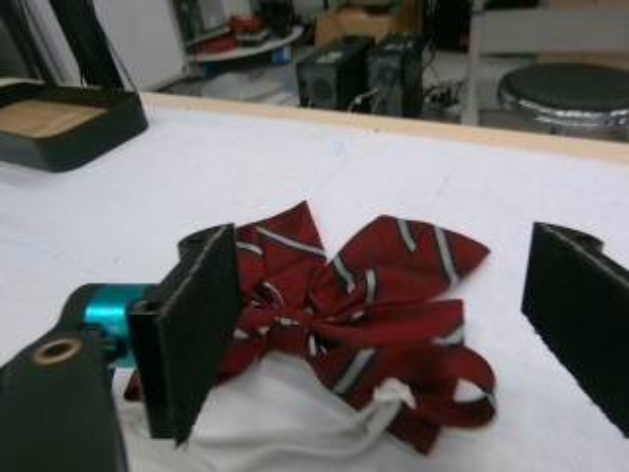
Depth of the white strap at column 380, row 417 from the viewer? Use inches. I'd estimate 5.2 inches.
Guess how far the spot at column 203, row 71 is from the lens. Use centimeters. 281.1 centimeters or so.
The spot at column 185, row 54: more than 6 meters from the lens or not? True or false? False
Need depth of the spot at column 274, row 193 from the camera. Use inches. The depth is 10.9 inches.
